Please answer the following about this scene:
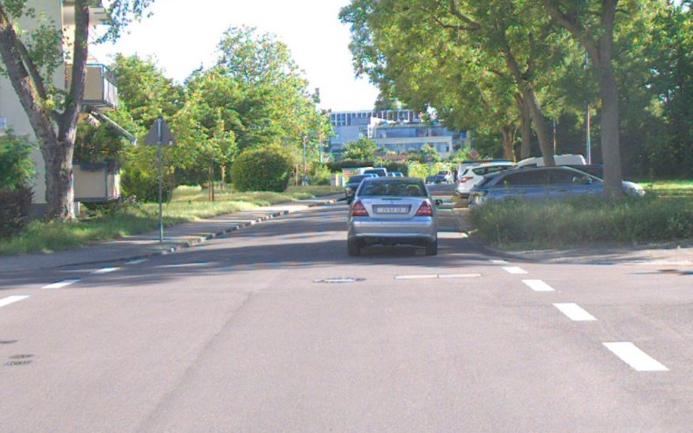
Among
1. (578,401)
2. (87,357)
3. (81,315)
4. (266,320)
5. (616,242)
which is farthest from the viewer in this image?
(616,242)

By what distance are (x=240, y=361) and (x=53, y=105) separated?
83.5 ft

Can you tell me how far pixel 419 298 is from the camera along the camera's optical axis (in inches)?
598

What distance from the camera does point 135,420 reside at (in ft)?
26.9

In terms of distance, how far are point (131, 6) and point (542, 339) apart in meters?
26.1

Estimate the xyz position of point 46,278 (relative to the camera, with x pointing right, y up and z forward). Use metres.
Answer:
(-4.93, -0.97, 21.21)

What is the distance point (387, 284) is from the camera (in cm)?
1738

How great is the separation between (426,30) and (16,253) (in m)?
20.4

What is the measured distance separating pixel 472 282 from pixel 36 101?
20.1 meters

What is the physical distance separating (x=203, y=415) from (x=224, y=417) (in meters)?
0.15

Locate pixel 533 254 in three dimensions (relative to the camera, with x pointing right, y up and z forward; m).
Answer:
(3.48, -0.67, 23.59)

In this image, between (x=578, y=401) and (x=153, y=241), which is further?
(x=153, y=241)

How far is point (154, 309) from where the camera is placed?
15077 millimetres

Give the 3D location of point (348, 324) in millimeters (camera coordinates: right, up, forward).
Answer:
(23, -1042, 12903)

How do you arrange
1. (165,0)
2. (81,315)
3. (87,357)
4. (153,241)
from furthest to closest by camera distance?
(165,0) → (153,241) → (81,315) → (87,357)

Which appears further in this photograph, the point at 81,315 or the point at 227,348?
the point at 81,315

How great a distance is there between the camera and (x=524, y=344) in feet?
36.7

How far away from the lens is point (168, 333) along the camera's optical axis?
497 inches

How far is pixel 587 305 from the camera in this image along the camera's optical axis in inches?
553

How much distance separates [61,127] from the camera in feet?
117

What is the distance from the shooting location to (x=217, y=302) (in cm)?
1556

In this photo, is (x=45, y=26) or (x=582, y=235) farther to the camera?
(x=45, y=26)

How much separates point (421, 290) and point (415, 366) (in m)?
6.08
